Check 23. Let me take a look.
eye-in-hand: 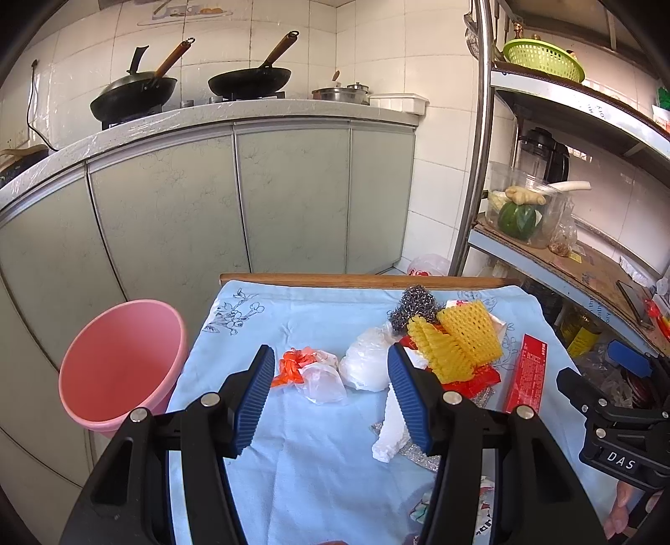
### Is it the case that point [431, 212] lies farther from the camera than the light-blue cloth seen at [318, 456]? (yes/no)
yes

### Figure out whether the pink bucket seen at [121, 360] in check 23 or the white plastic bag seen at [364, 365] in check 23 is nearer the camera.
the white plastic bag

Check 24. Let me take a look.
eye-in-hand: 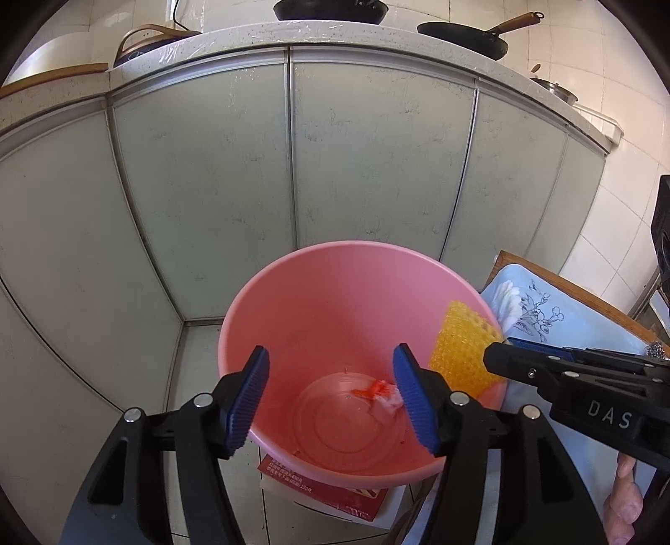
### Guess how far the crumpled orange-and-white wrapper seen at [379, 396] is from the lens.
13.7 inches

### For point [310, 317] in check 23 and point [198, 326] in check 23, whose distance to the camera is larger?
point [198, 326] in check 23

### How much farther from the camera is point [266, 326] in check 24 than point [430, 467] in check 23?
2.6 inches

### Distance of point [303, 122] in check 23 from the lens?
25.4 inches

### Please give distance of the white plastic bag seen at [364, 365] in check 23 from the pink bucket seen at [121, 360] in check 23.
16.2 inches

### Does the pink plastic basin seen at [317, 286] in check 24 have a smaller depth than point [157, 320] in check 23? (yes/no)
yes

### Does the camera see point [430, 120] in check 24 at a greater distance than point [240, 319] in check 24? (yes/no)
yes

